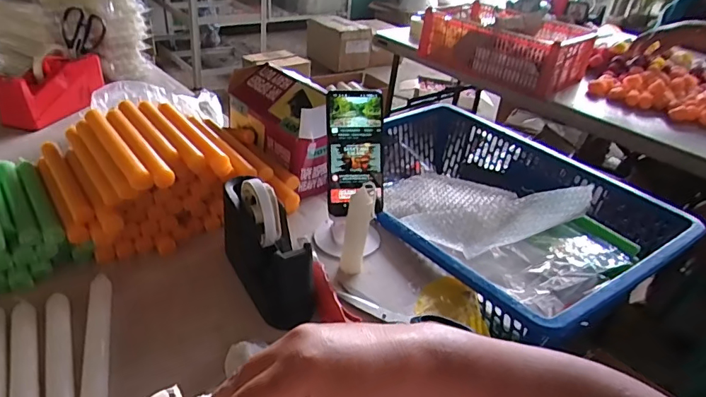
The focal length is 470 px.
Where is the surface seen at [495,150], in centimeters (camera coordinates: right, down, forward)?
(30.8, -10.3, 101.0)

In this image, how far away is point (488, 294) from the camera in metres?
0.588

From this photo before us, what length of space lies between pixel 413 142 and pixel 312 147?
16.37 inches

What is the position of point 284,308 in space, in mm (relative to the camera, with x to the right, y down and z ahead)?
(-77, 124, 528)

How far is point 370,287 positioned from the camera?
0.602 m

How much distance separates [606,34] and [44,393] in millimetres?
2539

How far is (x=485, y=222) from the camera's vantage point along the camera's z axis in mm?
775

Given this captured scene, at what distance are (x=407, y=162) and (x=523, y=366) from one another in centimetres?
81.8

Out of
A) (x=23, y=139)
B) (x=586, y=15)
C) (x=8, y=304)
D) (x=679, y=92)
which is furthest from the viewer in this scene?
(x=586, y=15)

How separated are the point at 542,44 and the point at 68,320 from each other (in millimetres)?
1274

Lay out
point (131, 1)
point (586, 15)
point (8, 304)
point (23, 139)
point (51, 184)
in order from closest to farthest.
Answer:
1. point (8, 304)
2. point (51, 184)
3. point (23, 139)
4. point (131, 1)
5. point (586, 15)

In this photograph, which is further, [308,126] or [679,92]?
[679,92]

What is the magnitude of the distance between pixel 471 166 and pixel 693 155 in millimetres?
553

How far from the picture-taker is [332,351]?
0.243m

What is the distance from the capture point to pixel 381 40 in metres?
1.813

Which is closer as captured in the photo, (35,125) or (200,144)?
(200,144)

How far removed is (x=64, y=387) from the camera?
1.440 feet

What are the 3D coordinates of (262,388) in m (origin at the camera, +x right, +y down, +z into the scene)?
(-0.046, 0.096, 0.237)

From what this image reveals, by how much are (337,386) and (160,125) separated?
509mm

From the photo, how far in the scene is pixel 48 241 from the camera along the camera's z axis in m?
0.564

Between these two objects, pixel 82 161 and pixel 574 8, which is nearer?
pixel 82 161

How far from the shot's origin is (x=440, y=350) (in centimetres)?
26.8

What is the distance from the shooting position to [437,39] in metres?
1.512
